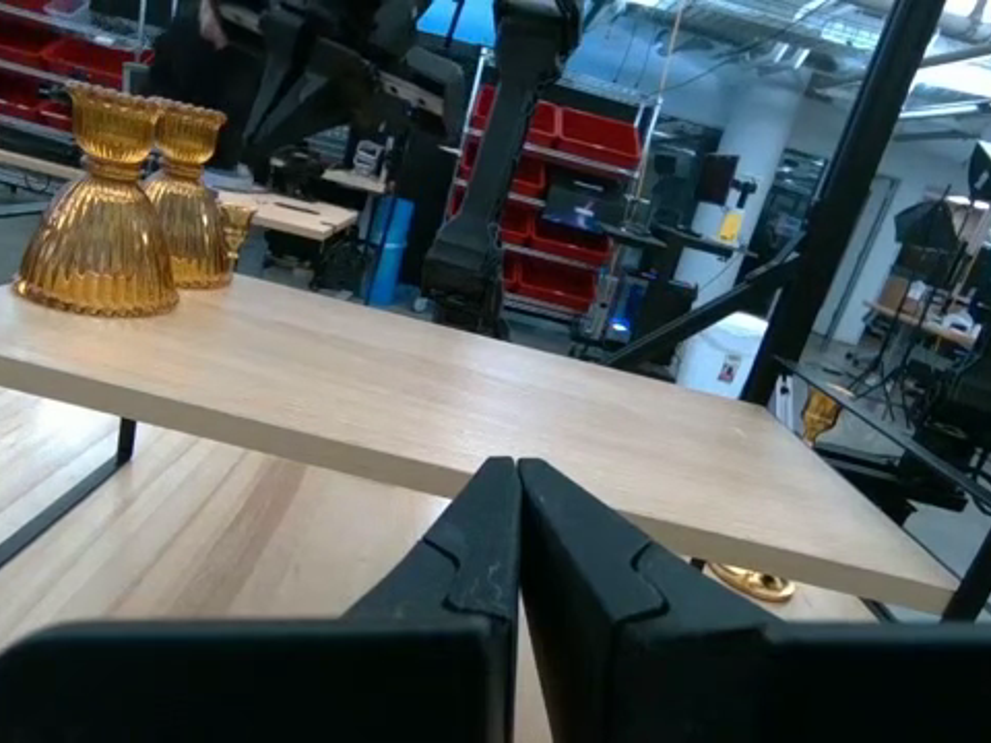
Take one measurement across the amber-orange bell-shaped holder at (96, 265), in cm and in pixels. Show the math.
True span ≈ 9.6 cm
Edges: (89, 312), (145, 99)
Span in pixels = √((145 − 89)² + (312 − 99)²) = 220 px
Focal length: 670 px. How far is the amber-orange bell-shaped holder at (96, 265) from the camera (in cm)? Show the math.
Distance = focal length × true span ÷ span in pixels = 670 × 9.6 ÷ 220 = 29.2 cm
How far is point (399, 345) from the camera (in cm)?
35.3
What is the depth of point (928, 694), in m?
0.04
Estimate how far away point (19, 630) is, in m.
0.30
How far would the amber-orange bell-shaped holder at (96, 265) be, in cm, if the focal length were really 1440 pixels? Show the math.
Distance = focal length × true span ÷ span in pixels = 1440 × 9.6 ÷ 220 = 62.8 cm
